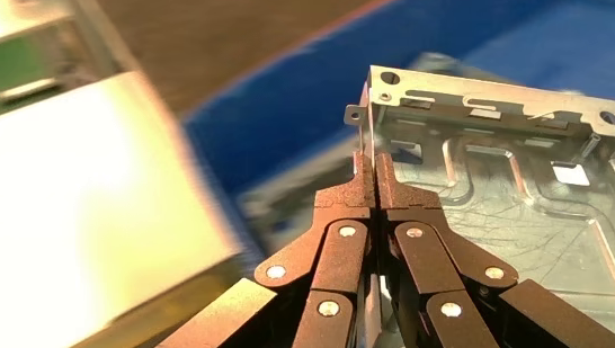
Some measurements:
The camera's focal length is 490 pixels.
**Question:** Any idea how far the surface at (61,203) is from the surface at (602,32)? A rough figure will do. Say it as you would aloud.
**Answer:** Seventy-nine centimetres.

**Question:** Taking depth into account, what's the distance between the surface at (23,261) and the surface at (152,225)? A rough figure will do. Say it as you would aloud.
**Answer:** Nineteen centimetres.

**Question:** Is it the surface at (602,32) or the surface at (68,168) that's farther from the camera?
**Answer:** The surface at (68,168).

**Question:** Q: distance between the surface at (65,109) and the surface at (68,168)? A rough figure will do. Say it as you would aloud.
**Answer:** Eighteen centimetres.

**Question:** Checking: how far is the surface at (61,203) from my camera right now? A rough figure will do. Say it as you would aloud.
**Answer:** Eighty-two centimetres.

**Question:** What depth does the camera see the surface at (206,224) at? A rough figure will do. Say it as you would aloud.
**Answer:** Seventy-five centimetres.

